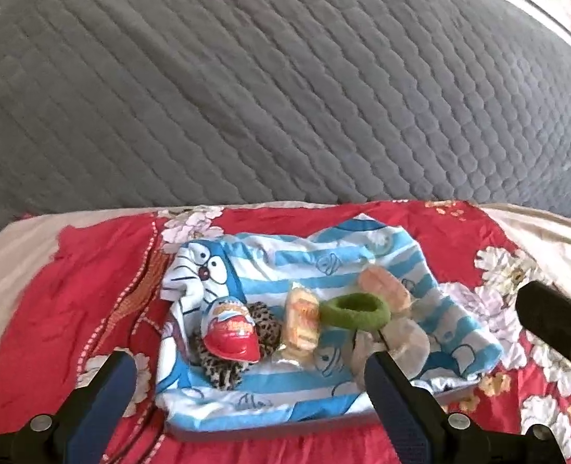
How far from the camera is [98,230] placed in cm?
47.3

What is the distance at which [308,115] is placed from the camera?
23.26 inches

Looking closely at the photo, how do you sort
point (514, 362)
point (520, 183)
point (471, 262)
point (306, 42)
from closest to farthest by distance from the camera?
point (514, 362) < point (471, 262) < point (306, 42) < point (520, 183)

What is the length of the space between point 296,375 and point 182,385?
11.5 cm

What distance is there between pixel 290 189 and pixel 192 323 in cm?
38.7

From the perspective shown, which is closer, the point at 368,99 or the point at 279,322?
the point at 279,322

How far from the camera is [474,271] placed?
435 mm

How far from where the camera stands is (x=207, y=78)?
1.728 feet

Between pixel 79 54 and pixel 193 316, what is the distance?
0.530 m

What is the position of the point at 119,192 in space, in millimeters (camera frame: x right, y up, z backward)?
(-326, 84, -577)

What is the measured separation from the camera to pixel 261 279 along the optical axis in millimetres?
419

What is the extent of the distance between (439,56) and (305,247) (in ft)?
1.749

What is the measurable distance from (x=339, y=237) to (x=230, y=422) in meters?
0.287

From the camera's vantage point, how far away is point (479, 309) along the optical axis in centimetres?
37.6

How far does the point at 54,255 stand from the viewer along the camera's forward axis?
0.418m

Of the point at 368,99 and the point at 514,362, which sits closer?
the point at 514,362

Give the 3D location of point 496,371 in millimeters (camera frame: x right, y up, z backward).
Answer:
(248, -149, -287)

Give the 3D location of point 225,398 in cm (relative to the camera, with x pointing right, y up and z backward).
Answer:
(-5.3, -15.2, -26.3)

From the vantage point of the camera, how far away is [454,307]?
1.045ft

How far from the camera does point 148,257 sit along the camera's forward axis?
0.430m

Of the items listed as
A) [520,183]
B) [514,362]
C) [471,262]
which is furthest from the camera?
[520,183]

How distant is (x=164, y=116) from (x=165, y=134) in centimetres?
3.3

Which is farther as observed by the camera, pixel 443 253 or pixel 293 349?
pixel 443 253
